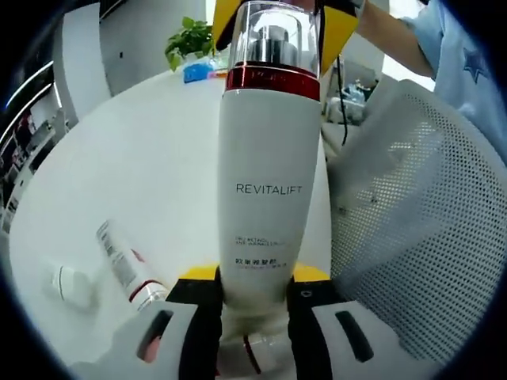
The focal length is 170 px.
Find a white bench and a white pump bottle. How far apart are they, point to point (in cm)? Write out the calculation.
White bench: at (127, 166), depth ≈ 20.1 cm
White pump bottle: at (268, 178), depth ≈ 5.7 cm
Gap in the image plane ≈ 20.6 cm
Depth gap = 20.1 - 5.7 = 14.4 cm
Total distance = sqrt(gap in the image plane^2 + depth gap^2) = sqrt(20.6^2 + 14.4^2) = 25.1 cm
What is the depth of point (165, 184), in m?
0.18
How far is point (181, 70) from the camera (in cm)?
89.1
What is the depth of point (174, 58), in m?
0.68
